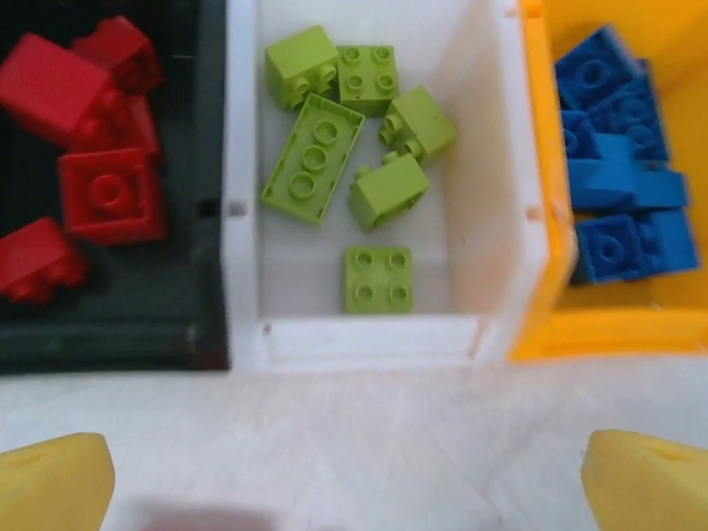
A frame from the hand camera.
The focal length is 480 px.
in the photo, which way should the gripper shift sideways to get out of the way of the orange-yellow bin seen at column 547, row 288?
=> Left.
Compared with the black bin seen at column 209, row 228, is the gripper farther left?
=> No.
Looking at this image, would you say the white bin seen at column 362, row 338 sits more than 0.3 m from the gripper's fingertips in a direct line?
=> No.
